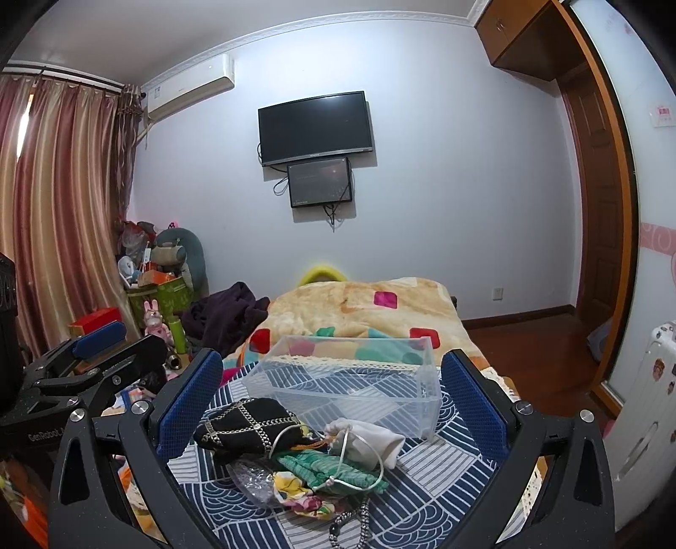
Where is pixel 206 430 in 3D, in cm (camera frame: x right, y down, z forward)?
(-13.0, 15.7, 22.1)

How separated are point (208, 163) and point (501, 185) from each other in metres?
2.103

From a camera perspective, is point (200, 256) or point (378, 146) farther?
point (200, 256)

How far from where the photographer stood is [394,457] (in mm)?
211

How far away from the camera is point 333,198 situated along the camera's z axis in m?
1.552

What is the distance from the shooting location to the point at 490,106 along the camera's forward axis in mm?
1290

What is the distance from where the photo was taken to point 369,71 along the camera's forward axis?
4.436ft

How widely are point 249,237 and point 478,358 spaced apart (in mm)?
1601

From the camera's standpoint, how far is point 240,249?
1.783 m

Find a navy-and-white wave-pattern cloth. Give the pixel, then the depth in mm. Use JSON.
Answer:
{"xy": [427, 486], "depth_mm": 200}

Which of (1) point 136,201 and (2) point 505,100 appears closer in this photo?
(2) point 505,100

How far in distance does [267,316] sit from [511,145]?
191.5 centimetres

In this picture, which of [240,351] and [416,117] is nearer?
[240,351]

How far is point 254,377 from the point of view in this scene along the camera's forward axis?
13.29 inches

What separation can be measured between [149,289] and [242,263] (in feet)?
2.303

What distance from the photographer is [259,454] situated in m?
0.210

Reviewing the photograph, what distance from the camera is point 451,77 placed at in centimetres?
127.9

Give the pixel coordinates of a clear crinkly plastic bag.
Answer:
(249, 479)

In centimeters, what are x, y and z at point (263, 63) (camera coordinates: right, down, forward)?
(-50.0, -163.6, 140.8)
